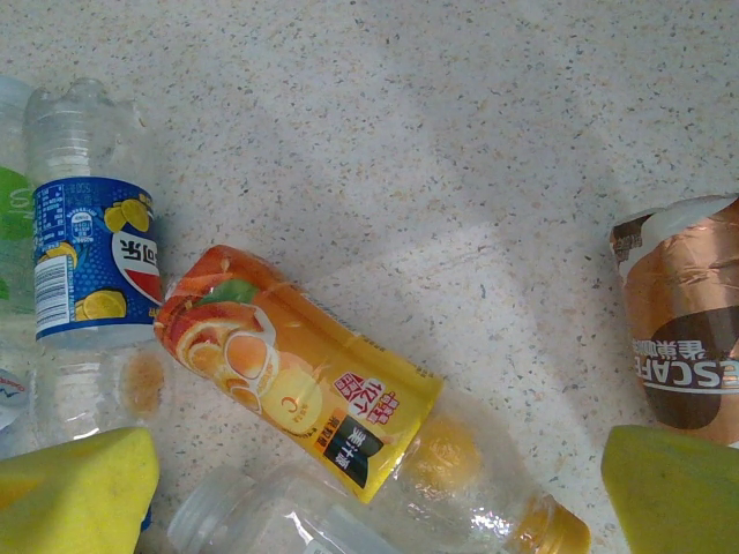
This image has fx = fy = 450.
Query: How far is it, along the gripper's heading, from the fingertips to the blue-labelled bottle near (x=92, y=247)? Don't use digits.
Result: thirteen centimetres
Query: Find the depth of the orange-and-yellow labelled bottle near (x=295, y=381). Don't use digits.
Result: nineteen centimetres
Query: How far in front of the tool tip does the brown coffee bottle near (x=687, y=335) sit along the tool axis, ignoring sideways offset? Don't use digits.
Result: eight centimetres
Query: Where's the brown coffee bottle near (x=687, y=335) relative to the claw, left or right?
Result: right
